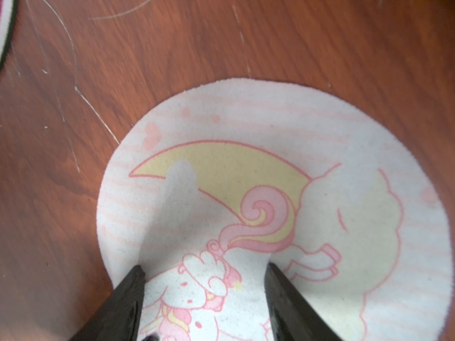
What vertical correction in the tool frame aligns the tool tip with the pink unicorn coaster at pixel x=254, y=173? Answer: Target offset 4.6 cm up.
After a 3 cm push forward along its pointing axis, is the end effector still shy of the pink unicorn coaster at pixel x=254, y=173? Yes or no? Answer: No
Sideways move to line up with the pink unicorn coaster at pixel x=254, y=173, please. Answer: Just about 2.2 cm right.
